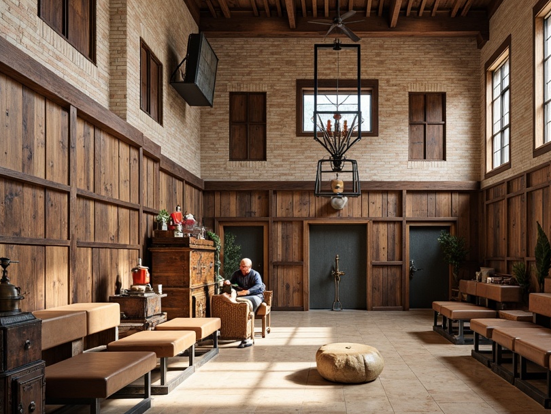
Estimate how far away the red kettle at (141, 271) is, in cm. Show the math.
Endpoints: (139, 258), (142, 285)
Real span: about 35.3 cm
Apparent span = sqrt((142 - 139)^2 + (285 - 258)^2) = 27 px
Focal length: about 660 px
Depth = focal length * real span / apparent span = 660 * 35.3 / 27 = 862.9 cm
